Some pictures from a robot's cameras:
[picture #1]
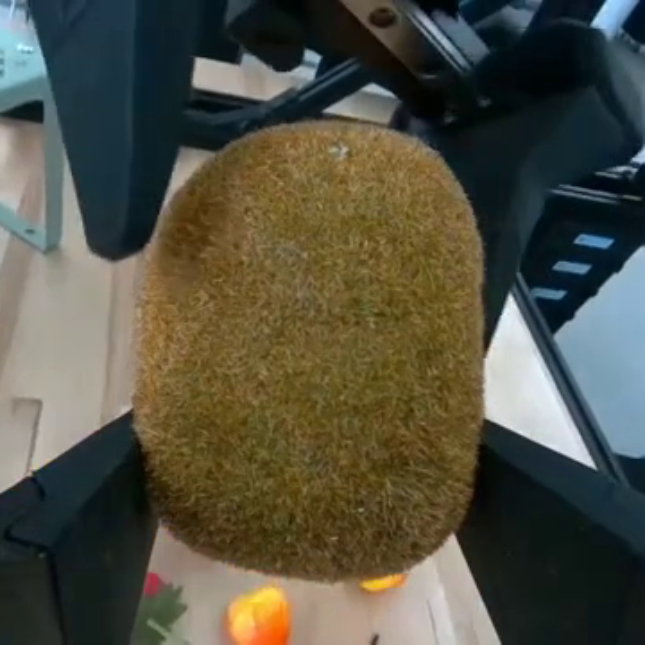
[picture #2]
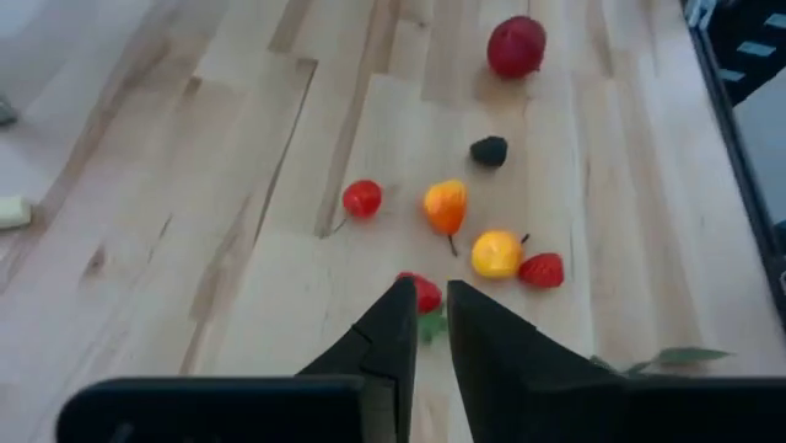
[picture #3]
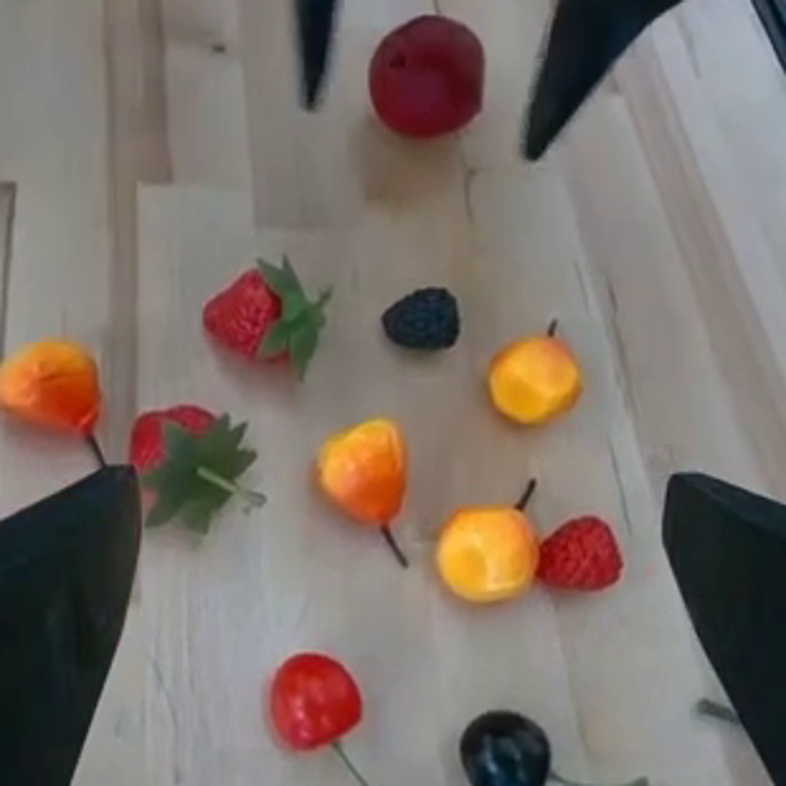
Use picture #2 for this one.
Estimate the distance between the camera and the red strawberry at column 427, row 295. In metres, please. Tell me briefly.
0.221 meters, roughly.
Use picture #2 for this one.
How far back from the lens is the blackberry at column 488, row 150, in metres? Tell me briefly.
About 0.286 meters.
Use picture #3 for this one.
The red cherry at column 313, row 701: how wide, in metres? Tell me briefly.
Close to 0.026 meters.
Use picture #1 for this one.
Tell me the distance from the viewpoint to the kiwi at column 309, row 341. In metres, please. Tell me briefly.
0.077 meters from the camera.
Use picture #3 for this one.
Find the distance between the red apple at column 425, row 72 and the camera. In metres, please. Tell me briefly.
Somewhere near 0.312 meters.
